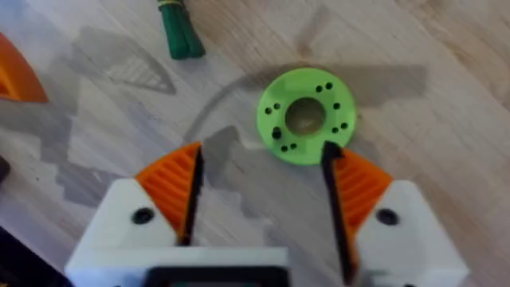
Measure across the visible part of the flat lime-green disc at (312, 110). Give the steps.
True span ≈ 8.8 cm
Opposite edges: (263, 143), (347, 88)
Apparent span = √((347 − 263)² + (143 − 88)²) = 100 px
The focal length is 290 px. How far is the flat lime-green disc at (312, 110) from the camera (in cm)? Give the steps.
Depth = focal length × true span / apparent span = 290 × 8.8 / 100 = 25.5 cm
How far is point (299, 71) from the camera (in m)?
0.253
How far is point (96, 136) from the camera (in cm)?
29.7
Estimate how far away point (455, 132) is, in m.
0.272
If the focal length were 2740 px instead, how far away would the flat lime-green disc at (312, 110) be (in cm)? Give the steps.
Depth = focal length × true span / apparent span = 2740 × 8.8 / 100 = 241.1 cm
